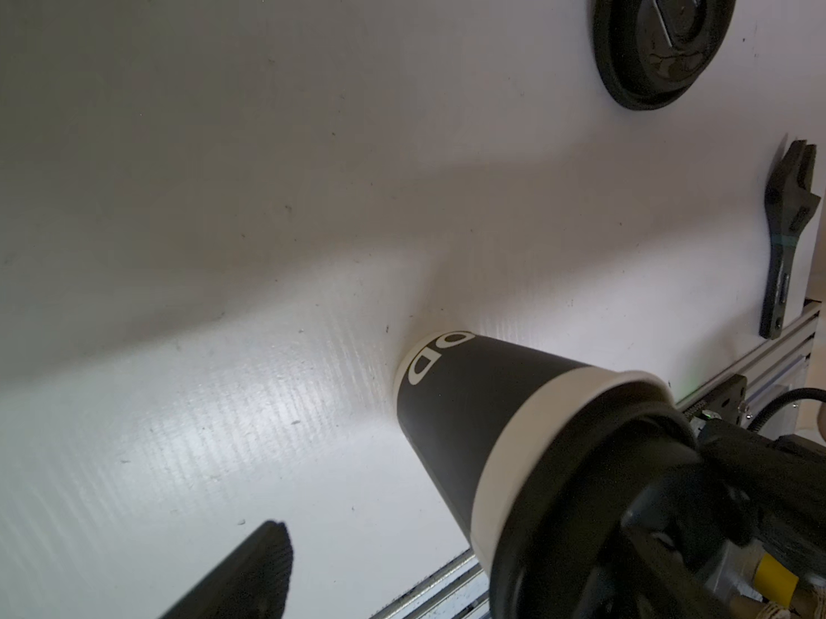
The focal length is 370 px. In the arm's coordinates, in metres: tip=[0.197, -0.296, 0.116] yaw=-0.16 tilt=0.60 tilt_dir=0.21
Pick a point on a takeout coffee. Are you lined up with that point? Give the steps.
Takeout coffee: at (485, 417)
Going straight down, the gripper lands at: (330, 396)
Offset right in the picture ≈ 0.031 m
Offset up in the picture ≈ 0.015 m, ignoring height (the point only appears below the landing spot because of the viewpoint)
Picture right, in the arm's axes = (cos(yaw), sin(yaw)) = (cos(-0.16), sin(-0.16)) = (0.987, -0.159)
Picture up, in the arm's axes = (-sin(yaw), cos(yaw)) = (0.159, 0.987)
Move = offset right × picture right + offset up × picture up = 0.031 × (0.987, -0.159) + 0.015 × (0.159, 0.987) = (0.033, 0.010) m
New position = tip + move = (0.197, -0.296) + (0.033, 0.010) = (0.230, -0.286) m
Distance to move = √(0.033² + 0.010²) = 0.034 m
Lined up (within 0.02 m)? 0.034 ≥ 0.02, so no
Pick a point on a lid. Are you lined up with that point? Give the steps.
Lid: at (527, 581)
Going straight down, the gripper lands at: (330, 396)
Offset right in the picture ≈ 0.018 m
Offset up in the picture ≈ -0.011 m
Picture right, in the arm's axes = (cos(yaw), sin(yaw)) = (cos(-0.16), sin(-0.16)) = (0.987, -0.159)
Picture up, in the arm's axes = (-sin(yaw), cos(yaw)) = (0.159, 0.987)
Move = offset right × picture right + offset up × picture up = 0.018 × (0.987, -0.159) + (-0.011) × (0.159, 0.987) = (0.016, -0.014) m
New position = tip + move = (0.197, -0.296) + (0.016, -0.014) = (0.213, -0.310) m
Distance to move = √(0.016² + (-0.014)²) = 0.021 m
Lined up (within 0.02 m)? 0.021 ≥ 0.02, so no
